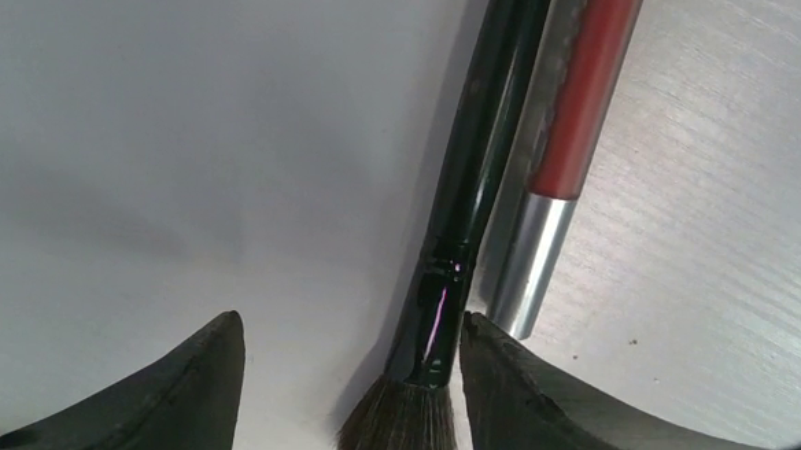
If this image were a map with north pointing down, which of the brush at (x=453, y=218) or the red pencil at (x=595, y=61) would lie further north?
=> The brush.
Moving your eyes downward from the top of the picture, which do you hit first: the red pencil at (x=595, y=61) or the brush at (x=453, y=218)?
=> The red pencil.
Excluding the object nearer the left edge of the view, which one remains, the brush at (x=453, y=218) or the red pencil at (x=595, y=61)?
=> The red pencil.
If this photo were mirrored horizontally, would the brush at (x=453, y=218) appear to the left or right of the red pencil at (x=595, y=61)?
=> Right.
